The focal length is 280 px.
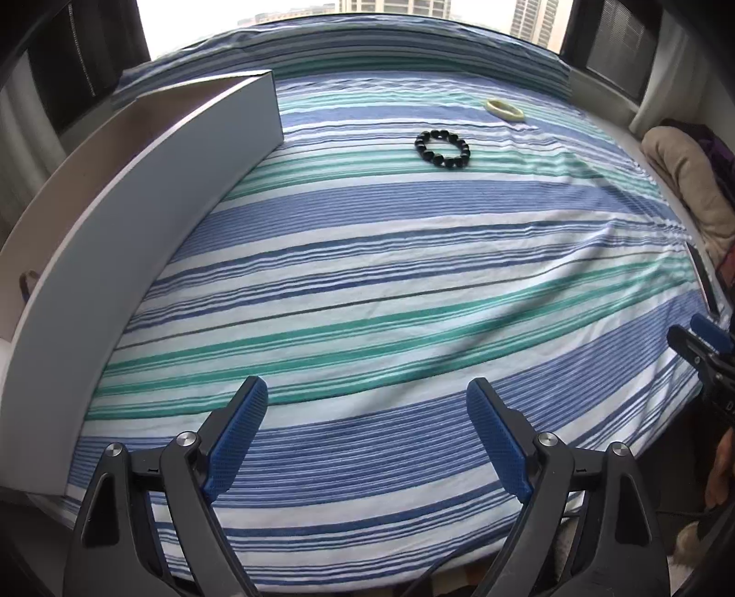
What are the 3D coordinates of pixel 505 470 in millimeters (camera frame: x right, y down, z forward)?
(44, 52, 70)

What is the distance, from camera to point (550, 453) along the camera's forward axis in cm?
6.1

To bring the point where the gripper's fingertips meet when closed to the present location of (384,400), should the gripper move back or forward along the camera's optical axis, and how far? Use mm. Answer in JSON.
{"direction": "forward", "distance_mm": 38}

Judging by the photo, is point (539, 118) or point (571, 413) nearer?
point (571, 413)

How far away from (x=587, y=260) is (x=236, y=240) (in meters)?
0.342

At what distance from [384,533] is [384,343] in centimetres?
12.6

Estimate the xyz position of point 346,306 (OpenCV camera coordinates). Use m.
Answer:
(-0.013, 0.002, 0.199)

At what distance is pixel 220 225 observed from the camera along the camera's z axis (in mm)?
236

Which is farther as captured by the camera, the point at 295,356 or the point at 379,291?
the point at 379,291

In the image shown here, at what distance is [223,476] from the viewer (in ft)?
0.213

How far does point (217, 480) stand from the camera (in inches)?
2.39

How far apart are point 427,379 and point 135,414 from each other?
8.69 inches

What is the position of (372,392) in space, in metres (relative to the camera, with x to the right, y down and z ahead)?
(0.005, 0.055, 0.170)

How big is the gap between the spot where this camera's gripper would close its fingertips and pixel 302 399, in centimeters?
5.9

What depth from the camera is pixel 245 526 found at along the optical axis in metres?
0.125

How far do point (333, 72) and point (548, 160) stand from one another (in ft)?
1.468

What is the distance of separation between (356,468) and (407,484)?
3.3 centimetres

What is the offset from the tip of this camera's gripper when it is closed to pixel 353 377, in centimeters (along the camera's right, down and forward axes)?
(-0.7, 1.2, 4.5)

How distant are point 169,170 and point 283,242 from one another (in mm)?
123

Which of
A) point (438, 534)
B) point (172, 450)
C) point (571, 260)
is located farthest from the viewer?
point (571, 260)

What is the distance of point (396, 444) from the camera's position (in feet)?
0.511

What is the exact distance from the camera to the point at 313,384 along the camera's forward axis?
0.173m

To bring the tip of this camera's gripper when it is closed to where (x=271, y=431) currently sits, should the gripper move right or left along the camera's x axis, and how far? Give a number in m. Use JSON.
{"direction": "left", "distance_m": 0.058}

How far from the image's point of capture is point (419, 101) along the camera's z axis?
1.207ft

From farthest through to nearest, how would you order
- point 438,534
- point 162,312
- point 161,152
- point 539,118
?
point 539,118 > point 162,312 > point 161,152 > point 438,534

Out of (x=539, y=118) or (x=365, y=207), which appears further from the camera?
(x=539, y=118)

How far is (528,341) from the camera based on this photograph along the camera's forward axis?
186 mm
